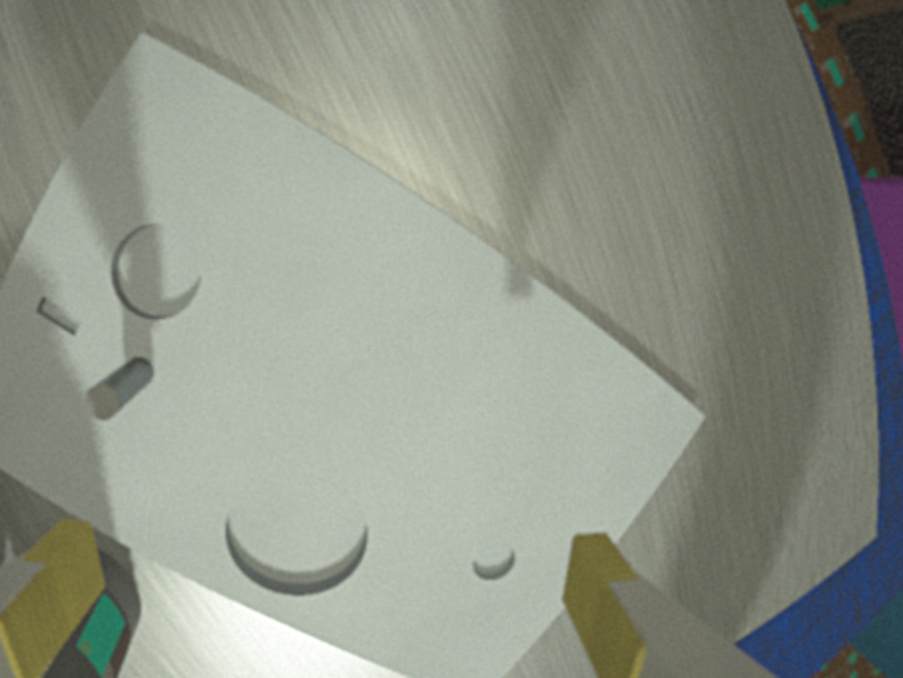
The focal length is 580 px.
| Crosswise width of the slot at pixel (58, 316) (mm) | 5 millimetres |
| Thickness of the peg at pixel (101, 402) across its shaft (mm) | 8 millimetres |
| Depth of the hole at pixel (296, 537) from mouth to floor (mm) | 7 millimetres |
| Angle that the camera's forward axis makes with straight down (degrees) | 16 deg |
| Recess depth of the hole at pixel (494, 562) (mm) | 4 millimetres |
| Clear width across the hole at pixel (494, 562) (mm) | 14 millimetres |
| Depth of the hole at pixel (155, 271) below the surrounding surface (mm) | 6 millimetres |
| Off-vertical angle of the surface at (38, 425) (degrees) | 90 deg |
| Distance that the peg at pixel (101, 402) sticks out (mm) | 30 millimetres |
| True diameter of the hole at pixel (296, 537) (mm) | 42 millimetres |
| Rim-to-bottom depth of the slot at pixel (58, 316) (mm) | 4 millimetres |
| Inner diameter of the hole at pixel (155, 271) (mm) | 25 millimetres |
